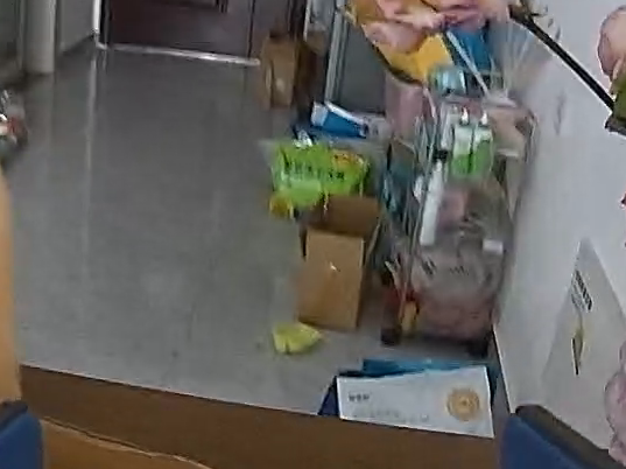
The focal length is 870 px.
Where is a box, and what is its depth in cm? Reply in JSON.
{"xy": [333, 242], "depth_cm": 224.5}
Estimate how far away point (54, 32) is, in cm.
426.1
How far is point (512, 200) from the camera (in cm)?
212.5
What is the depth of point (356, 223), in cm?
240.2
